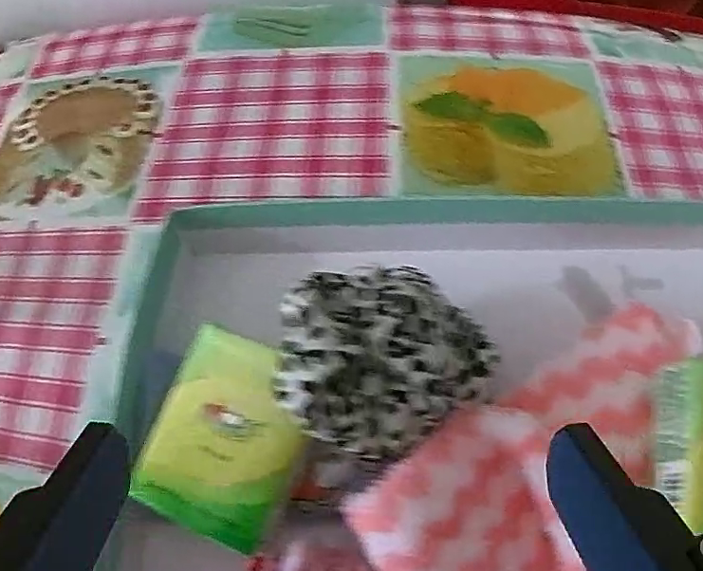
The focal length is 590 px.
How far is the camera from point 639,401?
17.0 cm

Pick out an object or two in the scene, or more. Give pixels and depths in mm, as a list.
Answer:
- black-and-white fuzzy scrunchie [385, 361]: 151 mm
- pink zigzag cloth [480, 561]: 151 mm
- teal-rimmed tray [471, 219]: 233 mm

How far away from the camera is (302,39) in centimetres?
33.1

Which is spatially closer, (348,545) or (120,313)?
(348,545)

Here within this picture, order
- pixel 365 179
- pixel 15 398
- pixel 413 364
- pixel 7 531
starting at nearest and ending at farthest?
1. pixel 7 531
2. pixel 413 364
3. pixel 15 398
4. pixel 365 179

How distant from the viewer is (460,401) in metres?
0.17

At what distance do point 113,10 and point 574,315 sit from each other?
0.40 meters

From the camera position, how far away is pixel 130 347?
0.661ft

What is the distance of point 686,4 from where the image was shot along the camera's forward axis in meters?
0.39

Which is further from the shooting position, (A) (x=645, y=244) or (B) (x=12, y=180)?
(B) (x=12, y=180)

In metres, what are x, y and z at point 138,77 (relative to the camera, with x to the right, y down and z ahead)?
(-0.131, -0.128, 0.326)

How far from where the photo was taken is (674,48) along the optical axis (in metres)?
0.32

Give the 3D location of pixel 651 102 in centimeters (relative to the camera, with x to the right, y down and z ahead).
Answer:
(17.3, -10.4, 29.1)

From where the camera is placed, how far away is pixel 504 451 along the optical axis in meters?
0.16

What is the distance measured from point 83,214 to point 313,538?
202 millimetres

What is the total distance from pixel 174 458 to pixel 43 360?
10.7 centimetres

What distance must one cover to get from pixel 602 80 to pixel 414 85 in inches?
4.43

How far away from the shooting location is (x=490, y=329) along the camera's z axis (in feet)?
0.74
